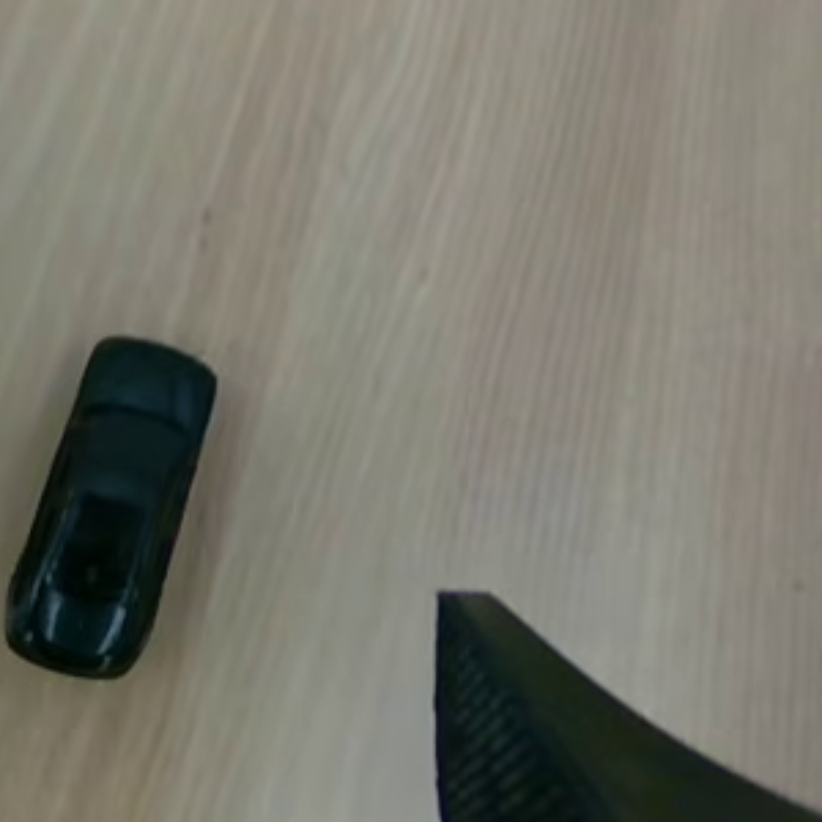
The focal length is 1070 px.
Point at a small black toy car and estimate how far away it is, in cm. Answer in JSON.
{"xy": [89, 579], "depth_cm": 19.7}
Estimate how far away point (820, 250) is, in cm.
27.9
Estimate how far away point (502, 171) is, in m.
0.265
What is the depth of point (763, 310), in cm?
27.0
